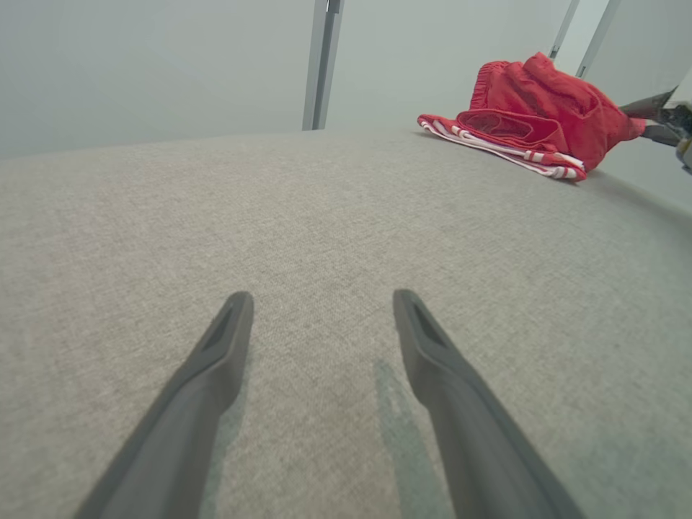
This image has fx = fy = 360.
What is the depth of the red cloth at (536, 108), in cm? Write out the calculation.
Real size ≈ 16.3 cm
Endpoints: (477, 79), (613, 146)
Size in pixels = √((613 - 477)² + (146 - 79)²) = 152 px
Depth = focal length × real size / size in pixels = 360 × 16.3 / 152 = 38.6 cm
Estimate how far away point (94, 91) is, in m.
0.470
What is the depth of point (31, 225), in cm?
15.4
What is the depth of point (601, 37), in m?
1.064
